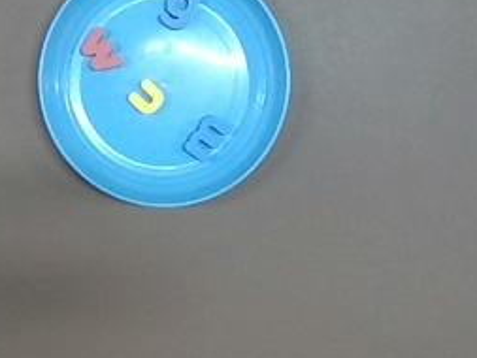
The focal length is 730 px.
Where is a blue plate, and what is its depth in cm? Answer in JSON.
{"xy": [163, 61], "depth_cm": 58.7}
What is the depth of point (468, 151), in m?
0.60
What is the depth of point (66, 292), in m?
0.62
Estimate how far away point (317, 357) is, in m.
0.62
